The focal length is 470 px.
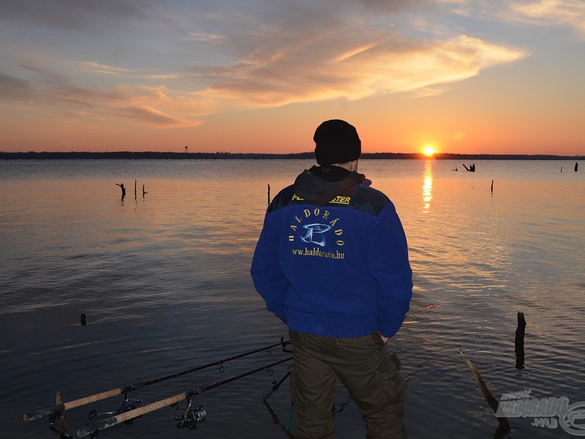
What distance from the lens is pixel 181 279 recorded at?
20636 mm

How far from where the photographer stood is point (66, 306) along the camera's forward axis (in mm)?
16450

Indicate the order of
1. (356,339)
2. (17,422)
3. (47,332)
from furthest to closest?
(47,332), (17,422), (356,339)

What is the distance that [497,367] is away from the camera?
11.2 m

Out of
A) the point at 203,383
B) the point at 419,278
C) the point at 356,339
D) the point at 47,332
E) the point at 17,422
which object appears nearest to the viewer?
the point at 356,339

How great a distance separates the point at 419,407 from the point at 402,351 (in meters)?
2.97

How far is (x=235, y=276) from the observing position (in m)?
21.2

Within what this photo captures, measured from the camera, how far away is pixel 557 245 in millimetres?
28381

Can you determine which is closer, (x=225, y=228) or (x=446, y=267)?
(x=446, y=267)

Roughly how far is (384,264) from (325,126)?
1.26 m

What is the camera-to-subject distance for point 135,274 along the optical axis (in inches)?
849

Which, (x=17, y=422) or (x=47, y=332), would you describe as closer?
(x=17, y=422)

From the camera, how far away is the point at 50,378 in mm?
10648

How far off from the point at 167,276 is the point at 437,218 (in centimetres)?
2860

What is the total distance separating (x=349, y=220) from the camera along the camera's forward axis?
373 centimetres

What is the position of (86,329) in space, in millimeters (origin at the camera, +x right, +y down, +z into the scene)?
(-6179, 3299, 14062)

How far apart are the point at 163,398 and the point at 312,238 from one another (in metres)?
7.48

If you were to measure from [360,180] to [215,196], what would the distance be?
64060 mm

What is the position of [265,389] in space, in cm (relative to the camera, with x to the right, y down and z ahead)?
(-59, 363, 1013)

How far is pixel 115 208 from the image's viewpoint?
50.6m

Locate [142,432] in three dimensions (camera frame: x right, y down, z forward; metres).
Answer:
(-2.70, 3.82, 8.45)

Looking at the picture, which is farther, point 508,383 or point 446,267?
point 446,267

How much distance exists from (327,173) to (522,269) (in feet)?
70.1
